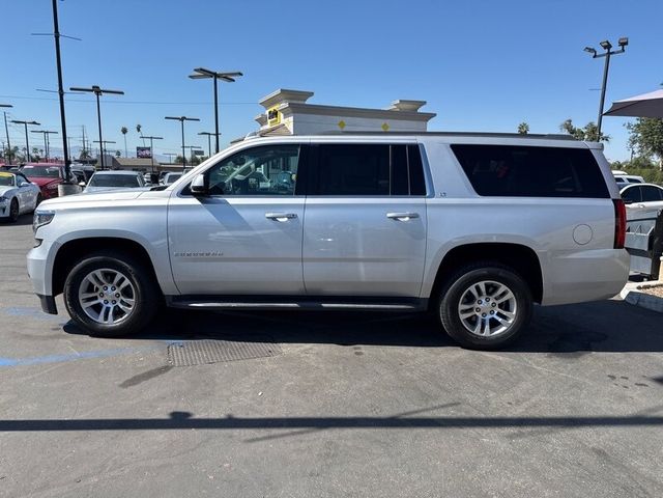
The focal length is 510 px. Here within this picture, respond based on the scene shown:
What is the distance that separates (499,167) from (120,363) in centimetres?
384

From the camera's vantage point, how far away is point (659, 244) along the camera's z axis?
746 centimetres

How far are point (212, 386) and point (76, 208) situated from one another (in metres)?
2.26

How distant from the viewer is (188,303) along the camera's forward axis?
4.87 meters

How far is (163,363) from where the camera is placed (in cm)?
439

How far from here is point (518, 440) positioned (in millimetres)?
3254

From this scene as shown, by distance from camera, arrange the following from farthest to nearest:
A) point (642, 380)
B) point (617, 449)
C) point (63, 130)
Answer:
point (63, 130) > point (642, 380) > point (617, 449)

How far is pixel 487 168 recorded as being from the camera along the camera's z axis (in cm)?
477

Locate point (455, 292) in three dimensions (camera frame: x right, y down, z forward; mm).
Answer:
(1151, 400, 4734)

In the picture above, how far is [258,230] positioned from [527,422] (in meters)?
2.69

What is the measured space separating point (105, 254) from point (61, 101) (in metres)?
16.6

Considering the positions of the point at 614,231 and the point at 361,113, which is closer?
the point at 614,231

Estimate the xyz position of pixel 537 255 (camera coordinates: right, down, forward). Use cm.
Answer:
(189, 6, 469)

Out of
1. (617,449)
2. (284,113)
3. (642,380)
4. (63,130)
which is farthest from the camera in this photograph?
(284,113)

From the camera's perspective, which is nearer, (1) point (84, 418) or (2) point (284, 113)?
(1) point (84, 418)

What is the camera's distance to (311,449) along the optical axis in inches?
122

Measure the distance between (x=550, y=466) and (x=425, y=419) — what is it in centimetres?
83

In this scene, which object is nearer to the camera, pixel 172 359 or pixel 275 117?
pixel 172 359

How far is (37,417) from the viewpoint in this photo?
3422 mm

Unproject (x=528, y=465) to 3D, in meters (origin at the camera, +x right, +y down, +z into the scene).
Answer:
(1.15, 1.26, 2.97)

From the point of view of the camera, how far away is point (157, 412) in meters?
3.53

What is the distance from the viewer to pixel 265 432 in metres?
3.29

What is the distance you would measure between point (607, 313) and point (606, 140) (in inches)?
2942
